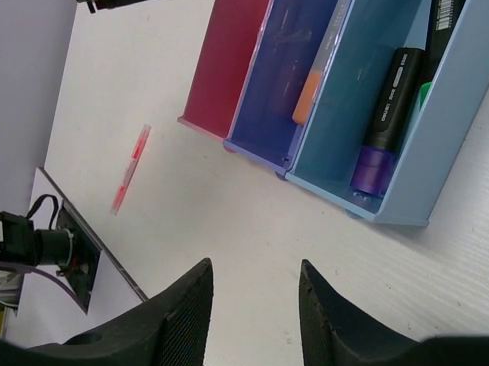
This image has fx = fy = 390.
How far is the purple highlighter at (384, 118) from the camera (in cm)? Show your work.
Physical span ≈ 2.3 cm
Edges: (374, 115), (404, 125)
Span in pixels = √((404 − 374)² + (125 − 115)²) = 32 px
Distance from the camera = focal length × physical span / span in pixels = 390 × 2.3 / 32 = 28.0 cm
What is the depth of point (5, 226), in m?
0.57
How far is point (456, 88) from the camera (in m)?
0.22
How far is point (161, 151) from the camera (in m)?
0.52
